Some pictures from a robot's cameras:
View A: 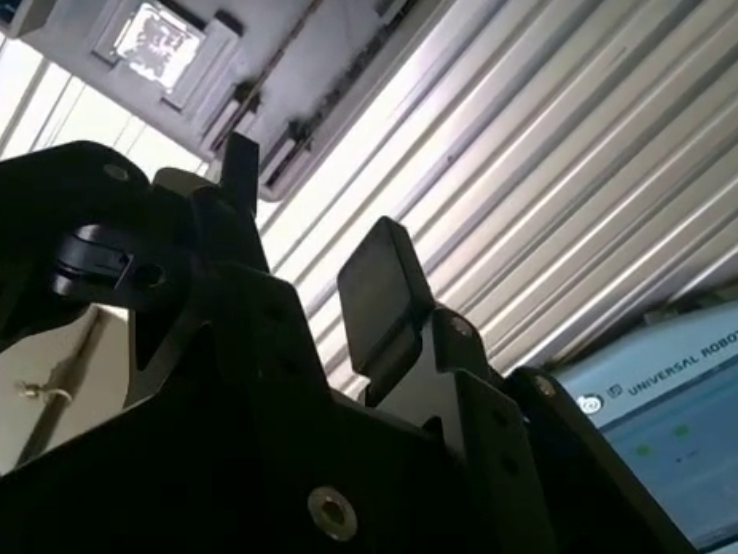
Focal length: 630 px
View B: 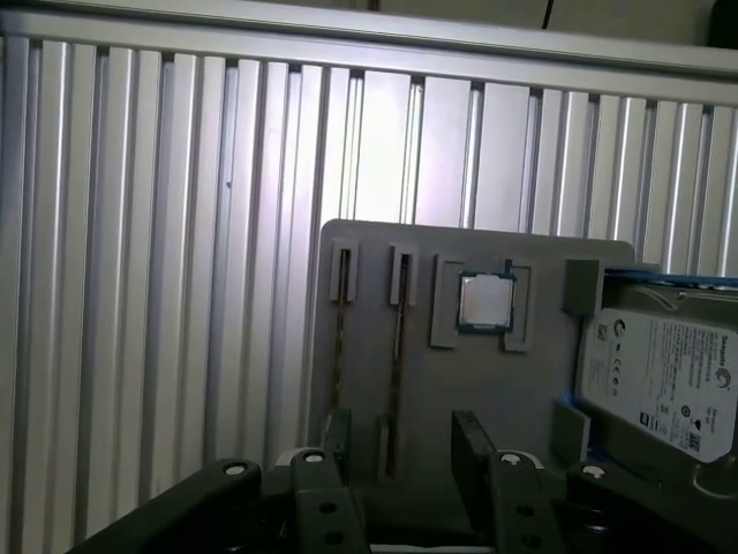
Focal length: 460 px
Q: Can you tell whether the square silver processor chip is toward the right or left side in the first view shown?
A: left
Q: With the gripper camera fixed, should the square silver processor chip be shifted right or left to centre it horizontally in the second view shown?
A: left
